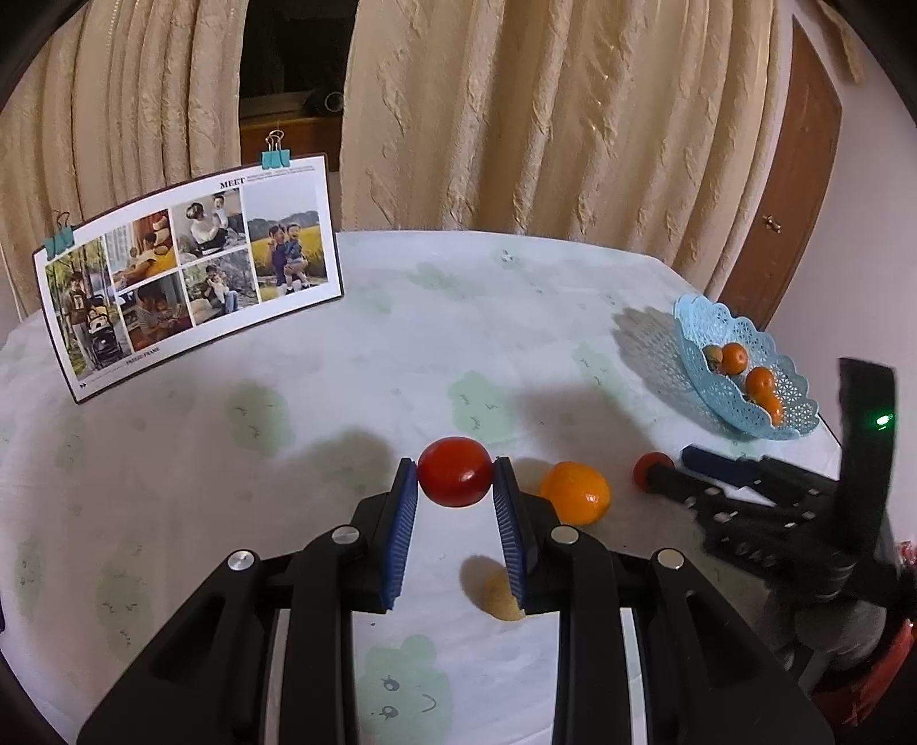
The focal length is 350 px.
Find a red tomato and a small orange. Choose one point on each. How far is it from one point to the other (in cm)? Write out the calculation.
Red tomato: at (453, 466), depth ≈ 11.8 cm
Small orange: at (577, 492), depth ≈ 17.4 cm
Gap across the image ≈ 7.3 cm
Depth gap = 17.4 - 11.8 = 5.6 cm
Straight-line distance = √(gap across the image² + depth gap²) = √(7.3² + 5.6²) = 9.2 cm
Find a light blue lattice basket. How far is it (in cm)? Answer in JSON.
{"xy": [702, 321], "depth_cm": 35.0}
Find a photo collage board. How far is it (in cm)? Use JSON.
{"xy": [202, 259], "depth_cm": 22.5}
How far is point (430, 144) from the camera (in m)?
0.50
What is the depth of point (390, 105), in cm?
46.3
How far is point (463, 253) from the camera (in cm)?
42.1
